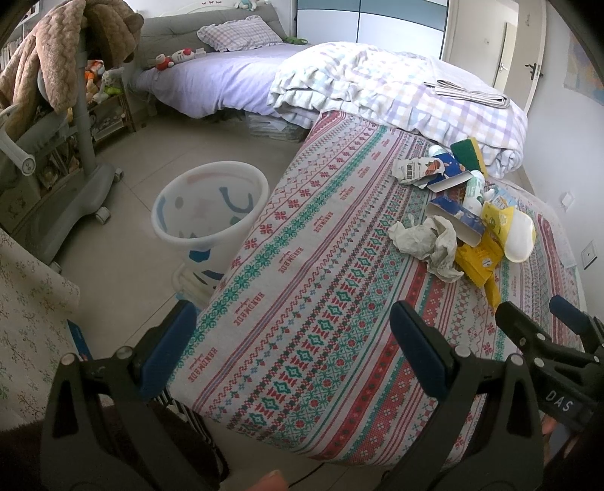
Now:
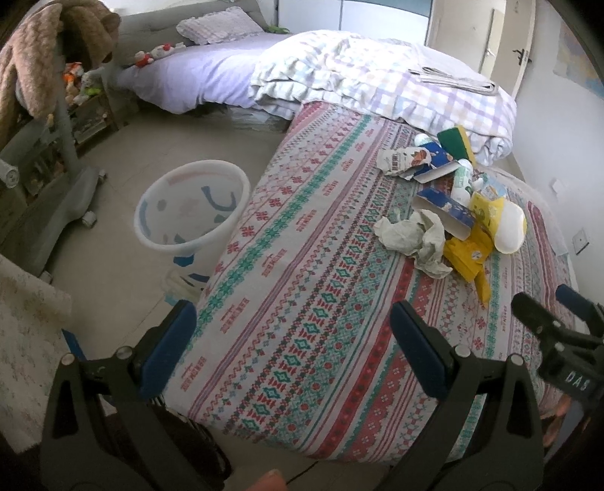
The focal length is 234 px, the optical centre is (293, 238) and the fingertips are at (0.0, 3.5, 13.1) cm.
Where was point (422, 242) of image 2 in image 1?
[435, 246]
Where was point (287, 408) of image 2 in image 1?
[297, 403]
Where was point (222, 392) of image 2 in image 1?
[231, 385]
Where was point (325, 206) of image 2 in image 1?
[342, 209]
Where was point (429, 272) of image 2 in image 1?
[440, 275]
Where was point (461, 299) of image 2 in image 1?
[472, 304]
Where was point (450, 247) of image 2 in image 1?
[461, 253]
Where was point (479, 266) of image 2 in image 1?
[489, 273]
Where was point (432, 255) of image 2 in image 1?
[444, 258]
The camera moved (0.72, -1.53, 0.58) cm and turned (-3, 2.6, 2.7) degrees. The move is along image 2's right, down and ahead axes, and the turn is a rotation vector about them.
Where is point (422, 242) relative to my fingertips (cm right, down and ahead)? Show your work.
In image 1: (435, 246)
Lens distortion: large, but it has little effect on this depth
Without the rotation = (435, 246) rotated by (3, -2.6, -2.7) degrees = (421, 227)
Shift in y = 227 - 242 = -15 px
Pixels from centre = 227 - 238 = -11 px
Depth = (focal length * move down - pixels from centre * move ahead) / shift = (234 * (-1.53) - (-11) * 0.58) / (-15) = (-358.02 - (-6.38)) / (-15) = -351.64 / (-15) = 23.4 cm
Right of the camera ~ 14.6 cm
Down from the camera ~ 0.5 cm
Offset = (right, down, depth) - fingertips = (14.6, 0.5, 23.4) - (0.0, 3.5, 13.1) = (14.6, -3.0, 10.3) cm
Between the fingers? no
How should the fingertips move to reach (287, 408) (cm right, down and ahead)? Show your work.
In image 1: (297, 403)
Lens distortion: too large to triangulate
Estimated depth ~ 16.1 cm
Right of the camera ~ -0.5 cm
Down from the camera ~ 14.6 cm
Offset = (right, down, depth) - fingertips = (-0.5, 14.6, 16.1) - (0.0, 3.5, 13.1) = (-0.5, 11.1, 3.0) cm
Between the fingers? no
